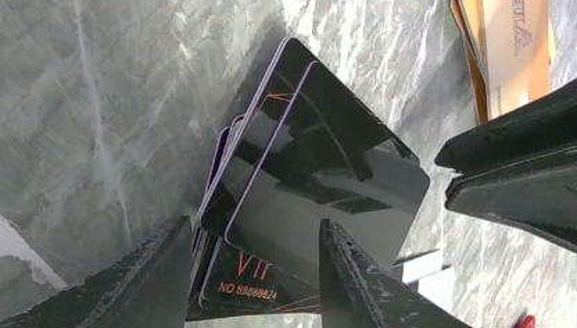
Input: Let me know the depth of the point at x=422, y=45. [inches] No need to be exact. Answer in JSON.
Output: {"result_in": 8}
Input: How far from the point at x=326, y=211 is the point at x=422, y=45? [inches] No need to be exact. Answer in JSON.
Output: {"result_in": 3}
Input: how far the point at x=106, y=66 from the point at x=239, y=192
[inches] No need to be exact. Answer in JSON.
Output: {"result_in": 2}
Input: camera distance: the point at x=78, y=274 less than the point at x=529, y=27? Answer in JSON.
Output: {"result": true}
Input: Find the distance between the point at x=239, y=192 and the camera. [inches] No need to be exact. Answer in JSON.
Output: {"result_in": 6}
